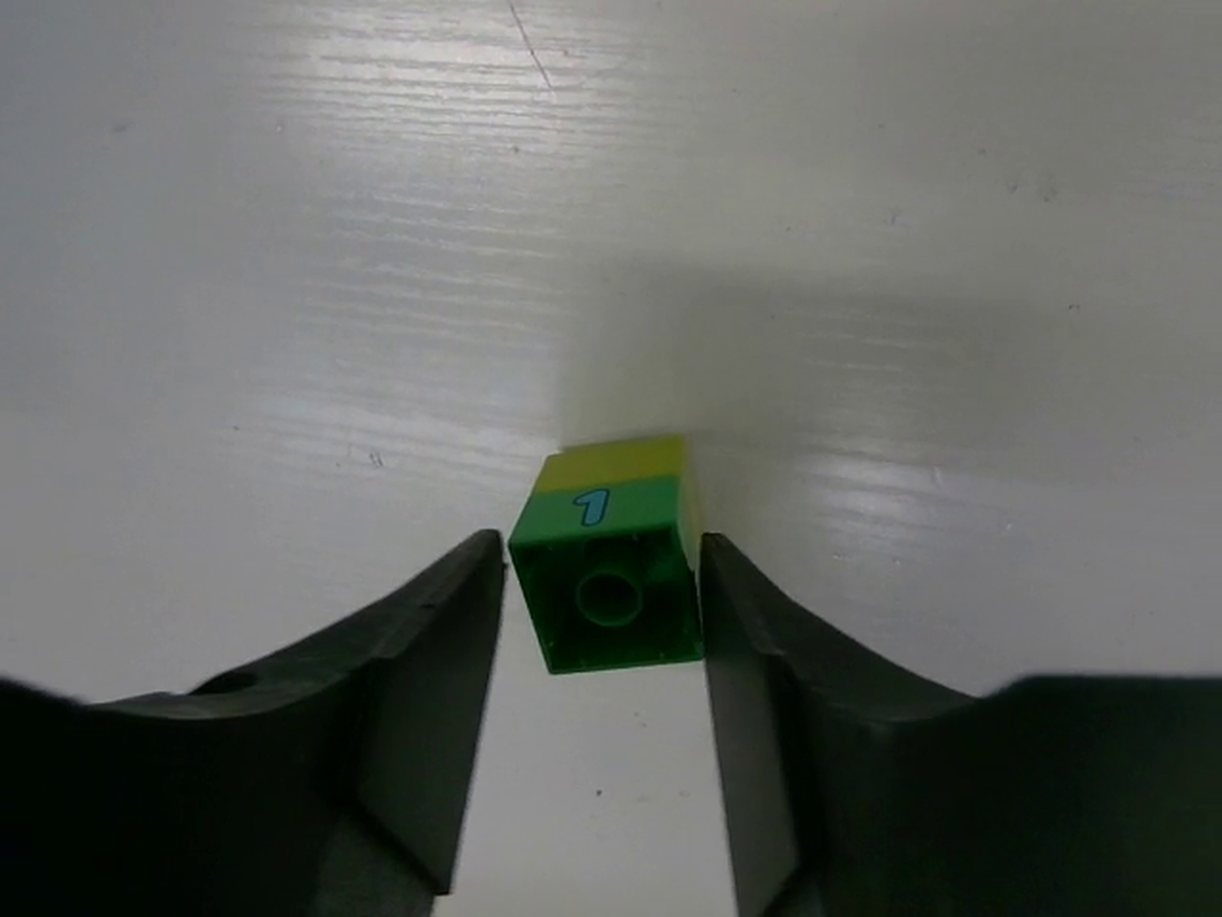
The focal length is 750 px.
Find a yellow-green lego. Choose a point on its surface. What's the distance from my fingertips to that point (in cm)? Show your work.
Where the fingertips would meet: pixel (598, 549), depth ≈ 14.9 cm
Yellow-green lego: pixel (604, 543), depth ≈ 13.9 cm
Ahead = object depth − fingertip depth = 13.9 − 14.9 = -1.0 cm
Right of the fingertips ≈ 0.1 cm
Down from the fingertips ≈ -0.2 cm
Straight-line distance = √(ahead² + right² + down²) = √((-1.0)² + 0.1² + (-0.2)²) = 1.0 cm
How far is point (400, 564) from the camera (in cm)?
19.3
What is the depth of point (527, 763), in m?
0.22
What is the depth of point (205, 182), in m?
0.16
